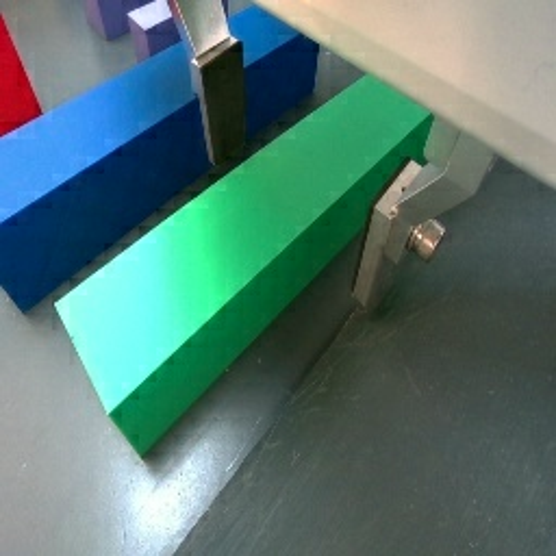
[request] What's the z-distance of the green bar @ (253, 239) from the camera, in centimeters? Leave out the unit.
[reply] 12.8
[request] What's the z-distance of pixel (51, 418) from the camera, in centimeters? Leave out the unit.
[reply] 13.1
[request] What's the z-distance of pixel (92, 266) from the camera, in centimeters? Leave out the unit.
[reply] 16.3
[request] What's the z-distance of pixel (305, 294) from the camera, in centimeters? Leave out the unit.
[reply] 16.3
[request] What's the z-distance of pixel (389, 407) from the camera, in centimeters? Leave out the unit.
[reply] 10.1
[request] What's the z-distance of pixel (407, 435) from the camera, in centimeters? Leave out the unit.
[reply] 9.1
